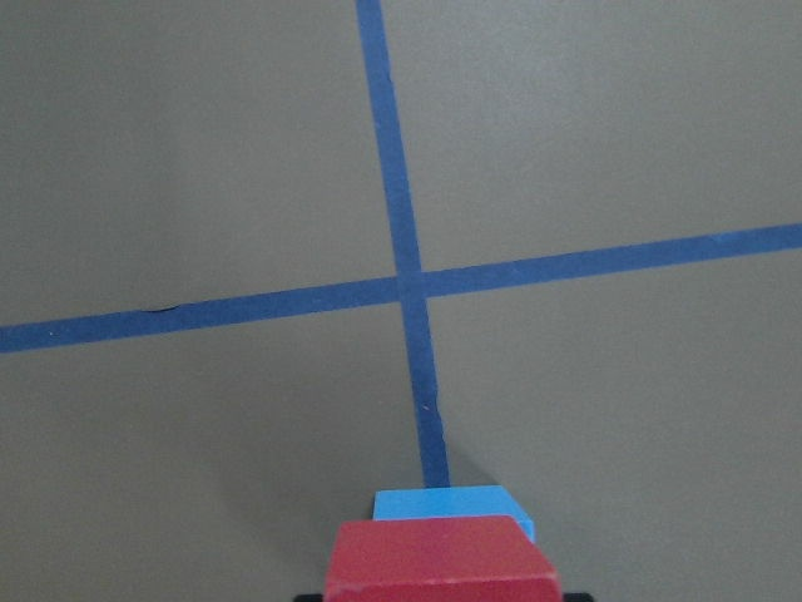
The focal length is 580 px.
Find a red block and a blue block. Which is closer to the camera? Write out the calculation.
Red block: pixel (466, 558), depth ~ 13.4 cm
Blue block: pixel (489, 501), depth ~ 20.4 cm
Depths: 13.4 < 20.4
Answer: red block
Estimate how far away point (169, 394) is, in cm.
21.9
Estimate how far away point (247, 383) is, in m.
0.220
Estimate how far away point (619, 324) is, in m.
0.226
